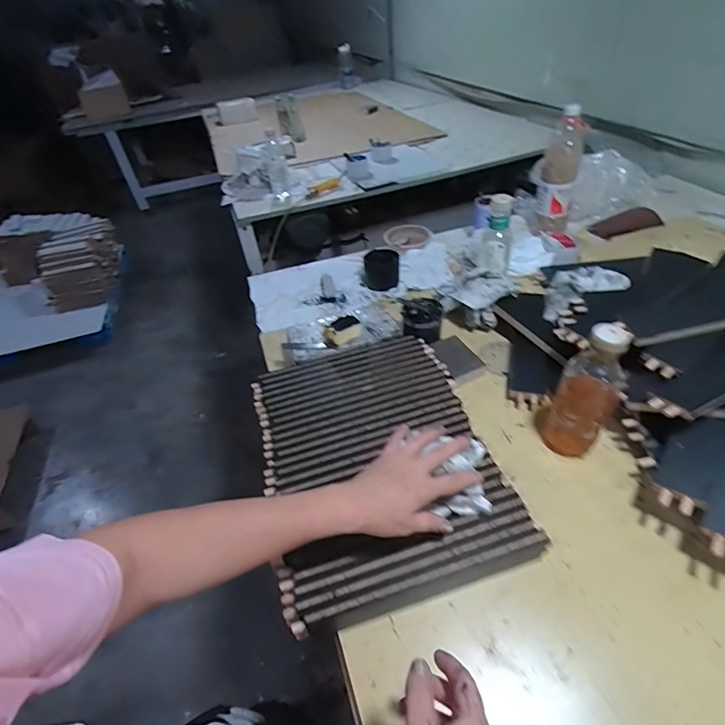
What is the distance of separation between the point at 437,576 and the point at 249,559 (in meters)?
0.21

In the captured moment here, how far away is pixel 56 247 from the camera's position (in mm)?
2228

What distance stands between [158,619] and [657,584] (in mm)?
1165

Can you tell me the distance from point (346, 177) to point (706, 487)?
4.662 ft

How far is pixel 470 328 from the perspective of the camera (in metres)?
0.85

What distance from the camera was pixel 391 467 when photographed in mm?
478

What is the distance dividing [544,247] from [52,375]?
2.39 metres

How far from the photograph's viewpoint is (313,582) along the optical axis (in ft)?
1.53

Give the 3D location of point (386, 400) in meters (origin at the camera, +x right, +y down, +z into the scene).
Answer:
(0.037, 0.061, 0.660)

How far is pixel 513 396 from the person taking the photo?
0.70 metres

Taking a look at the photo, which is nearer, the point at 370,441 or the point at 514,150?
the point at 370,441

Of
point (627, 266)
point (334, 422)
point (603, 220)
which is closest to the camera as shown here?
point (334, 422)

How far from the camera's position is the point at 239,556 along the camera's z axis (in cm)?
38.0

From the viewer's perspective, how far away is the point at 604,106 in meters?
1.62

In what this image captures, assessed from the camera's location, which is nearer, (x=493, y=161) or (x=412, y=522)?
(x=412, y=522)

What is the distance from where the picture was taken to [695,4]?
1.32m

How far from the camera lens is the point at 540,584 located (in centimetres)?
49.4

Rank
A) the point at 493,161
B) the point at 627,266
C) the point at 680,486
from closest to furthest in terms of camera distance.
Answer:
1. the point at 680,486
2. the point at 627,266
3. the point at 493,161

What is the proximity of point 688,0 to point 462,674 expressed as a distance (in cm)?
195.9

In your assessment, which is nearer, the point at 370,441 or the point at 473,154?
the point at 370,441

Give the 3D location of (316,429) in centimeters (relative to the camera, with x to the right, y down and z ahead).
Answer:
(-6.9, 10.0, 62.2)

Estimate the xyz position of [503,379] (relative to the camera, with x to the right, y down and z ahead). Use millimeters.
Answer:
(250, 31, 745)
